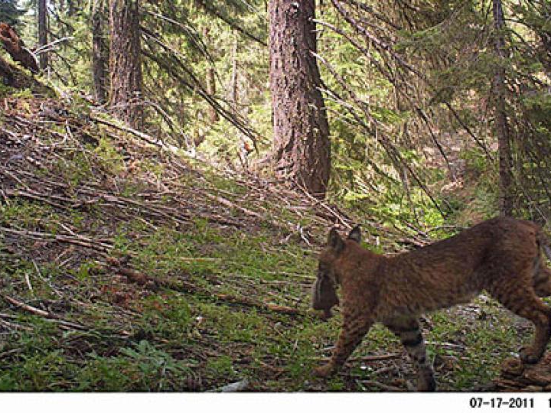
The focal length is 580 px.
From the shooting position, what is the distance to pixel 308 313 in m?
4.03

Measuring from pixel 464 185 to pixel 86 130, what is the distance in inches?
267

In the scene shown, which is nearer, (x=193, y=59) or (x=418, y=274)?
(x=418, y=274)

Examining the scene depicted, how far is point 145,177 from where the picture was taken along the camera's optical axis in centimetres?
658

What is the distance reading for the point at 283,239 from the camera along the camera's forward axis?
574 centimetres

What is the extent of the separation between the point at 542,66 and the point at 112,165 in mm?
4529

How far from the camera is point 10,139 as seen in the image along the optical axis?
6.14 m

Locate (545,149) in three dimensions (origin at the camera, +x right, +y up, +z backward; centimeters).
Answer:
(272, 57, -577)

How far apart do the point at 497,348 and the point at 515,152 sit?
2815mm

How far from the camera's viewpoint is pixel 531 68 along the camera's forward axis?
5199 mm

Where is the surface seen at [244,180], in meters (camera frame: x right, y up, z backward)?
(-0.39, 0.33, -7.31)

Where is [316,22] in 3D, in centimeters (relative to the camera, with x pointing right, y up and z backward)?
(51, 230, -718)

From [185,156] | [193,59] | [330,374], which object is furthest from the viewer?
[193,59]

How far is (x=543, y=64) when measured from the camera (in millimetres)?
5718

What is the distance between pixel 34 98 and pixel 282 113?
3165 mm

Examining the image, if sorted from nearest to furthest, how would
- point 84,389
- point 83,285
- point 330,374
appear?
point 84,389 < point 330,374 < point 83,285

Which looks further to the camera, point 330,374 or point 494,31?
point 494,31

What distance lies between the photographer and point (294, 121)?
726cm

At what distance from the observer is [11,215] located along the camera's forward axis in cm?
465

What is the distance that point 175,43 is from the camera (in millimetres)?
13286

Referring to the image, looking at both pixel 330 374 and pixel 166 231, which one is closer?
pixel 330 374

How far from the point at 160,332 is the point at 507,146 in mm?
3878

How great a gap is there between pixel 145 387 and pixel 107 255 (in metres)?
1.93
